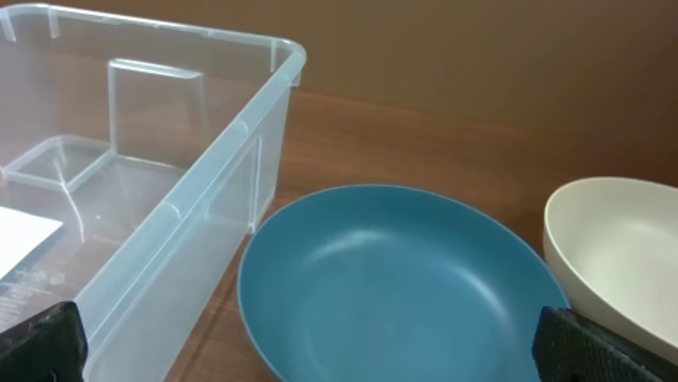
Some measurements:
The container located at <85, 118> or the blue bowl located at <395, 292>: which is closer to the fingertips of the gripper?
The blue bowl
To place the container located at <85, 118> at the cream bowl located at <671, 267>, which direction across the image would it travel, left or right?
Right
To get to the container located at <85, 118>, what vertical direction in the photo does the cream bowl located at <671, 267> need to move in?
Up
